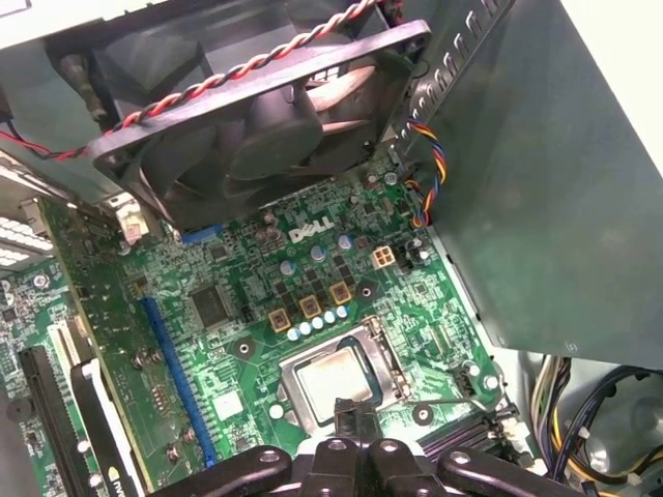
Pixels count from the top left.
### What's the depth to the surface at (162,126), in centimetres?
9.3 cm

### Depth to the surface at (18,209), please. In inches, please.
6.4 in

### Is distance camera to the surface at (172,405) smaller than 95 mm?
no

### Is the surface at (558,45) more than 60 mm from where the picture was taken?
yes

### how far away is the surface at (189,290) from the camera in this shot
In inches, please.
9.0 in

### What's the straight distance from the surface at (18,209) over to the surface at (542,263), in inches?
8.5 in

